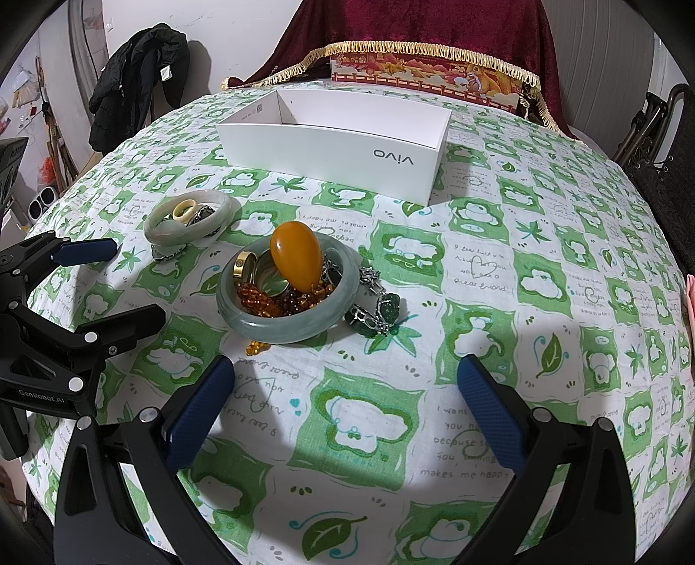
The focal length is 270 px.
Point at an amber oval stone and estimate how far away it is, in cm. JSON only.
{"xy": [295, 250], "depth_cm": 11.4}
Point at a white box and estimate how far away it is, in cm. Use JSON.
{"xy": [380, 144], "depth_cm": 15.1}
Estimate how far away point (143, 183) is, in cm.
21.0
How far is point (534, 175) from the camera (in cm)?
20.7
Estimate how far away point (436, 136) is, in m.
0.21
